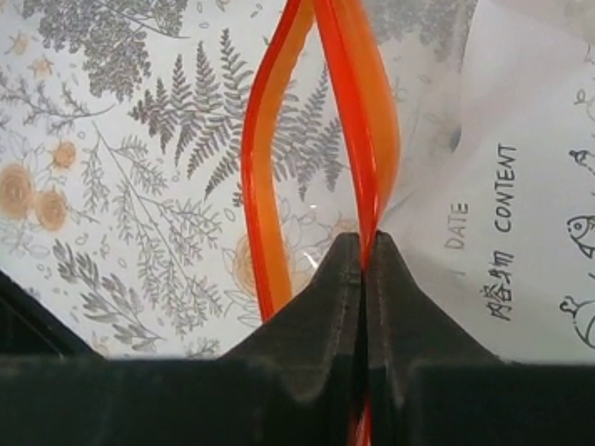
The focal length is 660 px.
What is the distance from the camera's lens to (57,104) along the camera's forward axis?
0.465 m

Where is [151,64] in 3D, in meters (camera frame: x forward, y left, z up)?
(0.420, 0.092, 0.101)

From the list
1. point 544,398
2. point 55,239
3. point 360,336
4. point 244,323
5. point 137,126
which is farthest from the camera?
point 55,239

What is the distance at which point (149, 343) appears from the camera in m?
0.427

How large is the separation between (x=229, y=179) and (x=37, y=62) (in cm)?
18.7

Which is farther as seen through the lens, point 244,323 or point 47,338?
point 47,338

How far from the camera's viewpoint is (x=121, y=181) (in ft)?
1.428

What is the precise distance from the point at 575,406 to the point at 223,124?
37.1 centimetres

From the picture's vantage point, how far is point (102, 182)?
1.457 ft

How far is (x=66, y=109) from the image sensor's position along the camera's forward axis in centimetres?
46.0

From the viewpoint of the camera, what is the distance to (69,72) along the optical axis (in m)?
0.458

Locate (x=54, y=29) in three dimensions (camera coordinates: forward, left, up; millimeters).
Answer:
(465, 168, 135)

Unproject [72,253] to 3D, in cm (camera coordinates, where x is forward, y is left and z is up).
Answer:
(46.0, 14.9, -1.9)

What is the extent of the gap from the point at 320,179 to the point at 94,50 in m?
0.194

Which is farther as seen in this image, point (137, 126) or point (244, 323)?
point (137, 126)

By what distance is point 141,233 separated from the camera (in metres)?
0.428

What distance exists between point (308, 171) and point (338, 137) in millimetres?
26

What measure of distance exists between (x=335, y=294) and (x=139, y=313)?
34.4 cm

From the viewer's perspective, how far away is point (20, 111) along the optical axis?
19.04 inches

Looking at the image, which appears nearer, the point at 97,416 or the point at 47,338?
the point at 97,416

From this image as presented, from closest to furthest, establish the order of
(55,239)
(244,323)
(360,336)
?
(360,336)
(244,323)
(55,239)

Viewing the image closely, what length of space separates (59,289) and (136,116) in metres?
0.132

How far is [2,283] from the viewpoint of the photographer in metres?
0.496
